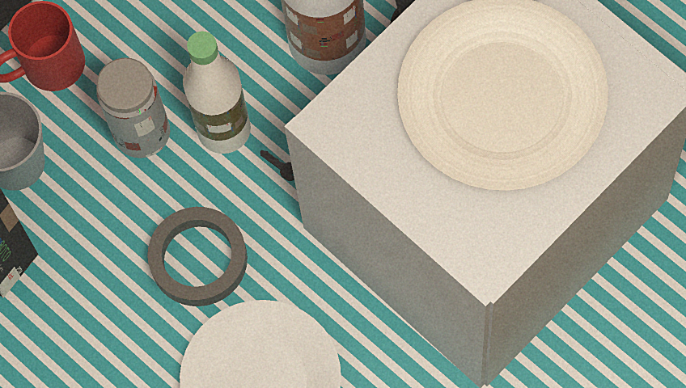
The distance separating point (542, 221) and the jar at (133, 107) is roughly 1.6 feet.
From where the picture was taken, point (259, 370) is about 7.5 feet away.
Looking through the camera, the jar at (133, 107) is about 7.3 feet away.
